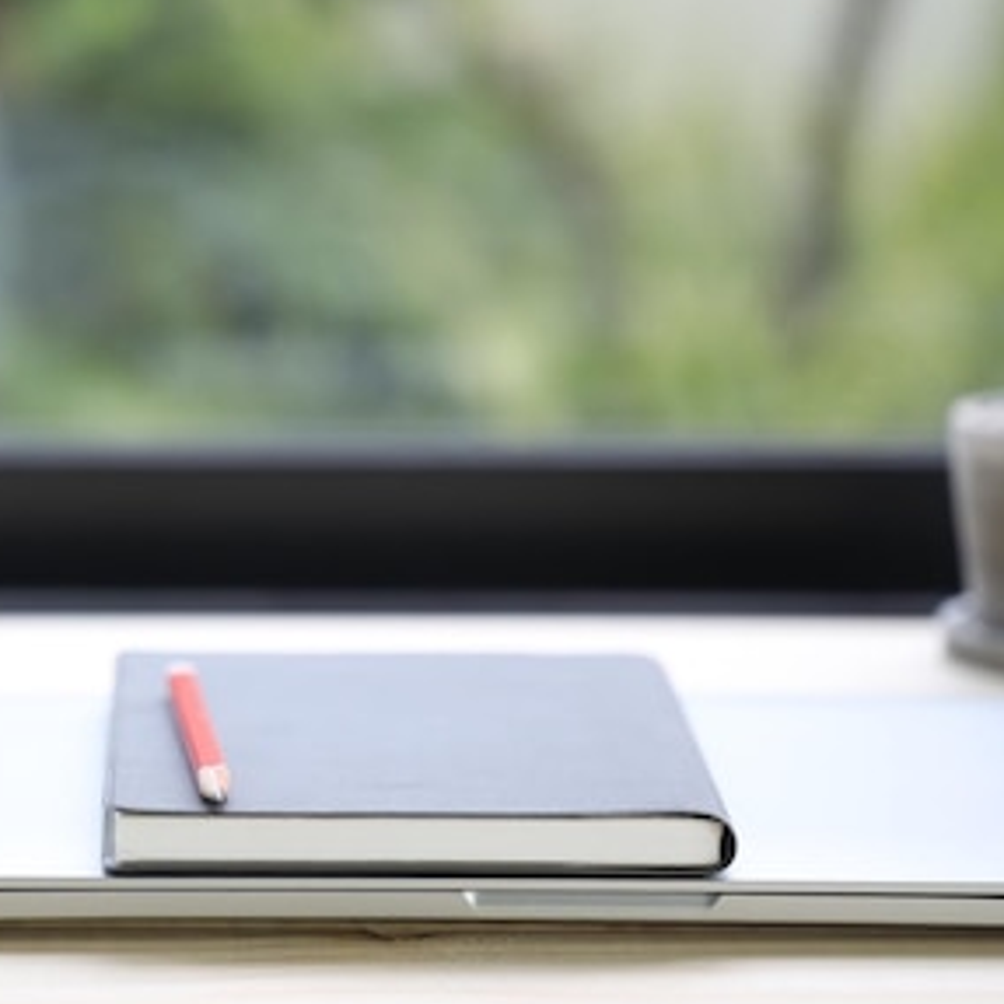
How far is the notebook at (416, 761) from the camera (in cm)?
136.2
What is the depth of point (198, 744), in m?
1.387
